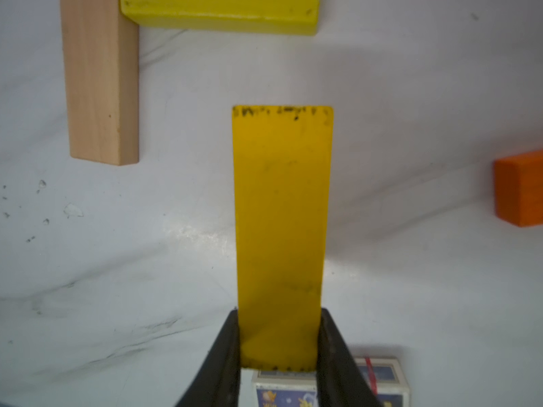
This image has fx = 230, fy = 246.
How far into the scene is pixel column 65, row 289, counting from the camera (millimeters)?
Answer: 163
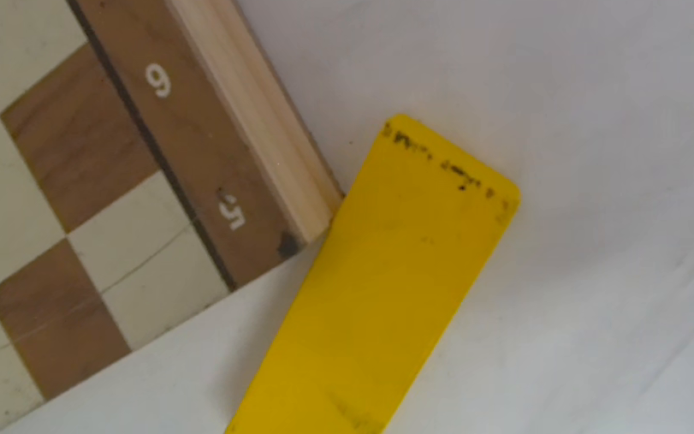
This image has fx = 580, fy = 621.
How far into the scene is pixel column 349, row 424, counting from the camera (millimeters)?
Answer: 128
